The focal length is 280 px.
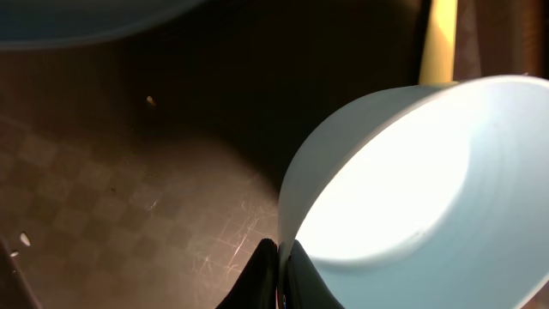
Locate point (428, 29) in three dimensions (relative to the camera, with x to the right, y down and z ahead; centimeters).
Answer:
(8.3, -6.8, 15.0)

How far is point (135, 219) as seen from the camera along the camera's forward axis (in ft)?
0.457

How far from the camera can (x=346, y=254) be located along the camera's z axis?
0.452 ft

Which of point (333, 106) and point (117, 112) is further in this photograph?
point (333, 106)

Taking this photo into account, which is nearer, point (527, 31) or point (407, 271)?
point (407, 271)

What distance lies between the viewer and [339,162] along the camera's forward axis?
0.078m

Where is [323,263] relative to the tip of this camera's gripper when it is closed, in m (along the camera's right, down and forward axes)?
(0.024, 0.019, 0.040)

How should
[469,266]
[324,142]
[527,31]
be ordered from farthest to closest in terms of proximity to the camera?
1. [527,31]
2. [469,266]
3. [324,142]

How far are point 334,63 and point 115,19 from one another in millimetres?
107

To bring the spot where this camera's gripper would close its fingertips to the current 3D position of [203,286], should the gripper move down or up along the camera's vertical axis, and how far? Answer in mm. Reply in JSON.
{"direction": "down", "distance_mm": 39}

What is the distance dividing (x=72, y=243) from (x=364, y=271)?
14.3 cm

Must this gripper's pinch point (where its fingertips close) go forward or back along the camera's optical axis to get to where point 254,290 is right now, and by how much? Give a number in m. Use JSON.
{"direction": "back", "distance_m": 0.035}

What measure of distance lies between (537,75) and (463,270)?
14.8 cm

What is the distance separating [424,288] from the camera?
127 mm

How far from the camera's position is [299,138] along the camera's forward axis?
0.498 ft

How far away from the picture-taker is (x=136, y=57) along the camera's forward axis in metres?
0.126

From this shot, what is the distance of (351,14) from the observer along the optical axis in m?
0.146

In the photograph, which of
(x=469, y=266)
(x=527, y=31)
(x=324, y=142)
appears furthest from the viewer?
(x=527, y=31)

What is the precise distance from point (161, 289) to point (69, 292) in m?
0.043

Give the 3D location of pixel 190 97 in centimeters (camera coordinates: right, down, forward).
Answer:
(-4.2, -2.8, 13.5)

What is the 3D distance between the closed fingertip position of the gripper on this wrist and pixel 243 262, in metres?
0.070

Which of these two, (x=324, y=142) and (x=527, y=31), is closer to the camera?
(x=324, y=142)

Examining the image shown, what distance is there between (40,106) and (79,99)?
0.051 ft

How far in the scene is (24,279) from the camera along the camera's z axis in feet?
0.432

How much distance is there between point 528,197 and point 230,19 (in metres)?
0.151

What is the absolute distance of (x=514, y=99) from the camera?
0.308ft

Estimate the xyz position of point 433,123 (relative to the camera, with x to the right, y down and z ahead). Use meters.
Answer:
(0.067, -0.014, 0.119)
